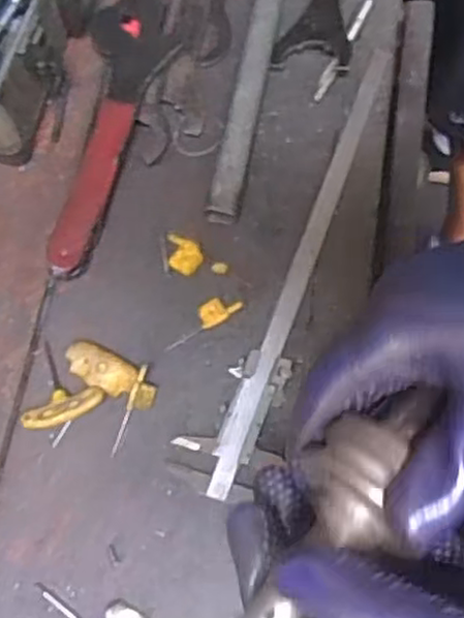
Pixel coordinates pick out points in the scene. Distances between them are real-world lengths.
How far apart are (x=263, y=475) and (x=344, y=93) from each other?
0.392m

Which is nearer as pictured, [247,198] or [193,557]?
[193,557]

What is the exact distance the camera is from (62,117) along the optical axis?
0.602m

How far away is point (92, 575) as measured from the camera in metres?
0.481

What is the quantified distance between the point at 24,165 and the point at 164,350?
19.6cm

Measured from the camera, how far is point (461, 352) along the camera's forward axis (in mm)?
255

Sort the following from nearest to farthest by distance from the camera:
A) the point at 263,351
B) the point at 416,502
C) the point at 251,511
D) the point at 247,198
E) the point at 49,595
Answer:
the point at 416,502, the point at 251,511, the point at 49,595, the point at 263,351, the point at 247,198

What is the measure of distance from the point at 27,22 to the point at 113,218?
0.496 feet

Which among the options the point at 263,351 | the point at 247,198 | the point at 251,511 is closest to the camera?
the point at 251,511

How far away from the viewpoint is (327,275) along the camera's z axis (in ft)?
1.817

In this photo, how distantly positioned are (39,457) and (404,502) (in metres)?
0.327

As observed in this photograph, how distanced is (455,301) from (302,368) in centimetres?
26.9

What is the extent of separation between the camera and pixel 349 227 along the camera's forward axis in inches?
22.32

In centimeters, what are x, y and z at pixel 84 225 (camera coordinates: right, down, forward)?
(-11.1, -6.2, 55.9)

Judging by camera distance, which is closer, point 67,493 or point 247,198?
point 67,493

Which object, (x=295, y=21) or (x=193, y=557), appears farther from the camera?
(x=295, y=21)

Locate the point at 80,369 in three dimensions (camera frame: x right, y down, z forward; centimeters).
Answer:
(-10.7, 4.4, 52.2)

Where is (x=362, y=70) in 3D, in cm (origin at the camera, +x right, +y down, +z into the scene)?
(11.1, -20.1, 61.5)

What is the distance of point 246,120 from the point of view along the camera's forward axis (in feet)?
1.910

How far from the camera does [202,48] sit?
2.068ft

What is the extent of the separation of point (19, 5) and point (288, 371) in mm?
337

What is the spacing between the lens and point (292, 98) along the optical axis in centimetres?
61.7

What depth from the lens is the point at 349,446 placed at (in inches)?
10.95
